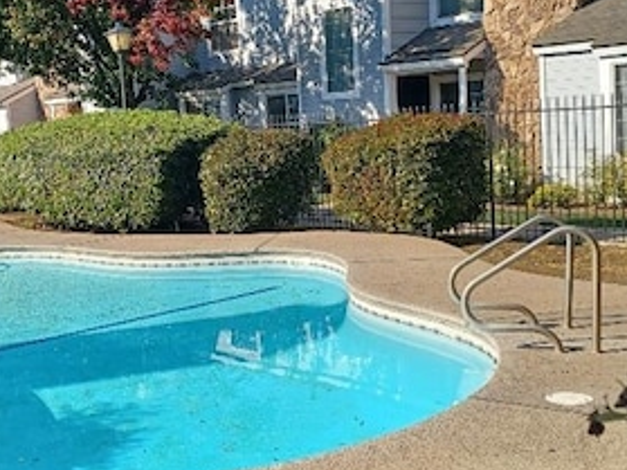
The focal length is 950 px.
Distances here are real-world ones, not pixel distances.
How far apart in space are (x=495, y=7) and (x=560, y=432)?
15438 millimetres

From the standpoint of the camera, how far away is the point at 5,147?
59.8ft

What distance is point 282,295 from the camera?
1226cm

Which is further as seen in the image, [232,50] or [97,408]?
[232,50]

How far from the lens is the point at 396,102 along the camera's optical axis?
2265 cm

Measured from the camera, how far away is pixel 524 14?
19465mm

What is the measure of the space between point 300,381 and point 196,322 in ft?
7.80

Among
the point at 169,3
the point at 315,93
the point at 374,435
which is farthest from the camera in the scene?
the point at 315,93

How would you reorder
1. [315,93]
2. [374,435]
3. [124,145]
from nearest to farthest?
[374,435] → [124,145] → [315,93]

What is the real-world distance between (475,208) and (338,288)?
2.85 m

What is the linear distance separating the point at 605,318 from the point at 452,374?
54.8 inches

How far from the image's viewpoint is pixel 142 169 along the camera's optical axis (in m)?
15.4

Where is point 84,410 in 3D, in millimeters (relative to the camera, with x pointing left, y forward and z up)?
(2034, 8292, -1555)

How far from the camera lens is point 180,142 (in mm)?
15280

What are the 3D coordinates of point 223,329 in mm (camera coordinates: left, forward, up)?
(1031, 10790, -1070)

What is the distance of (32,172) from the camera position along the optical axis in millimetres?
17402

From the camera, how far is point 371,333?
10.0 m

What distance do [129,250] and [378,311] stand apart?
17.1 feet

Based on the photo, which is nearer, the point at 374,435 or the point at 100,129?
the point at 374,435

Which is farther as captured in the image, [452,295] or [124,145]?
[124,145]

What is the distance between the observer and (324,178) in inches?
679

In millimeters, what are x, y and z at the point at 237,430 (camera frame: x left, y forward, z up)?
(626, 7702, -1579)

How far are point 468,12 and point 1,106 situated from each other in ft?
72.4
